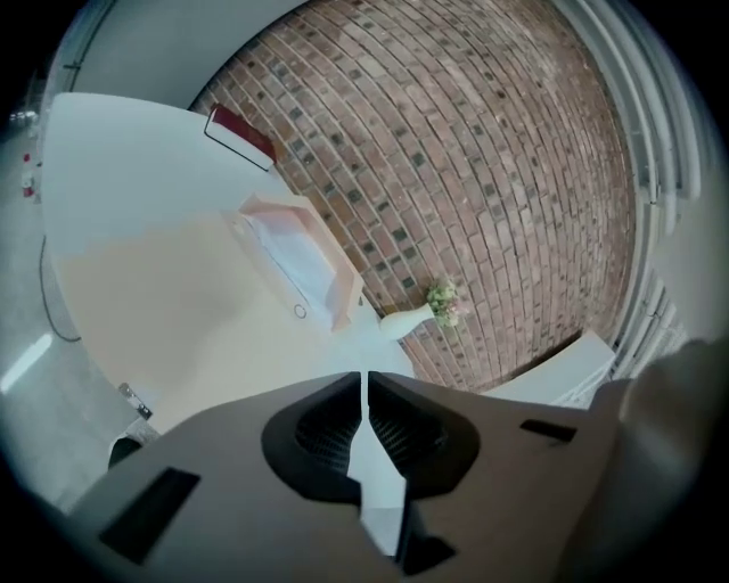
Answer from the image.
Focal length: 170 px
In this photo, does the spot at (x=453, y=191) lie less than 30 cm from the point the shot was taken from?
no
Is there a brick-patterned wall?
Yes, there is.
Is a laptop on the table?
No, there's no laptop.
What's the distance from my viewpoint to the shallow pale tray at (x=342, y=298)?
The shallow pale tray at (x=342, y=298) appears at a camera distance of 45.5 cm.
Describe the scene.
A dark gripper is seen over a pale table set against a brick-patterned wall. On the table are a dark red book, a shallow pale tray and a white vase with flowers. A grey floor shows at the left.
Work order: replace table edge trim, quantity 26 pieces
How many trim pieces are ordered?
26 pieces
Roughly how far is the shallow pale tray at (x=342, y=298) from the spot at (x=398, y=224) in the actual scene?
The actual distance between the shallow pale tray at (x=342, y=298) and the spot at (x=398, y=224) is close to 37.3 cm.
